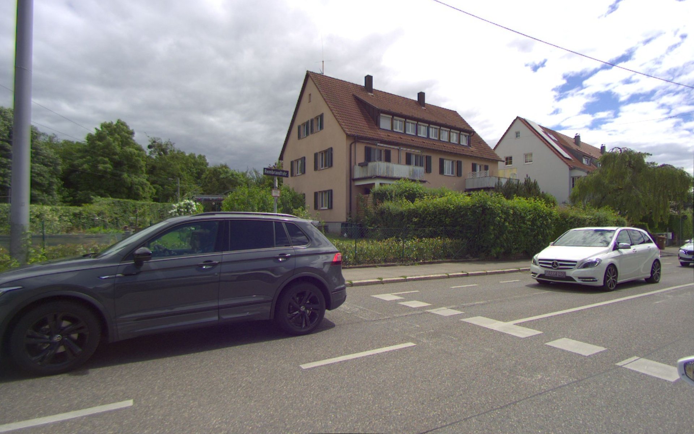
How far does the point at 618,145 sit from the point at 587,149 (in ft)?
99.0

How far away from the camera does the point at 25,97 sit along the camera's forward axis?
775 centimetres

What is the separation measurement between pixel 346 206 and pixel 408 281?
47.6 ft

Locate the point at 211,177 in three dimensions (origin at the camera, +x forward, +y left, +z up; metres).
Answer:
(44.50, 17.24, 5.05)

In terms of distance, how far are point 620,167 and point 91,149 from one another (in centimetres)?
7446

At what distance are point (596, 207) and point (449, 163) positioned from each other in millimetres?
10973

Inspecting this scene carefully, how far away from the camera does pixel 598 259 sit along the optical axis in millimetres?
8639

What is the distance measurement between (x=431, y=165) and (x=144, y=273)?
87.1ft

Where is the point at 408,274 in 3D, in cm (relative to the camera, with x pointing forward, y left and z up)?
(1041, -173, -155)

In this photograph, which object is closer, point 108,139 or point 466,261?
point 466,261

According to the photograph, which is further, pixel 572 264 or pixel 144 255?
pixel 572 264

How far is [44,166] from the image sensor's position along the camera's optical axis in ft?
163

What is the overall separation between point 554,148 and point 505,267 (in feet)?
106

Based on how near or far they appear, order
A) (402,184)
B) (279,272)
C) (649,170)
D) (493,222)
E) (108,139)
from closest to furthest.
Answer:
(279,272) < (493,222) < (402,184) < (649,170) < (108,139)

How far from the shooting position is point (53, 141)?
62929 millimetres

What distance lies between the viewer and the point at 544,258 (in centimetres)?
948

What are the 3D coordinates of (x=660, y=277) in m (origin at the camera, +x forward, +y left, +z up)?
(10.28, -8.98, -1.62)

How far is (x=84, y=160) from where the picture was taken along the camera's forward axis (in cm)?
5940

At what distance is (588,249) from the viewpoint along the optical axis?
29.0 feet

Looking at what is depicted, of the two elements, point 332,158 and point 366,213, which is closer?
point 366,213

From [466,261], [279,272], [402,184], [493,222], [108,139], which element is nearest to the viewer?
[279,272]

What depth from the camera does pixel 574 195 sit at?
29701 millimetres

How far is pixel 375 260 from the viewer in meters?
12.6
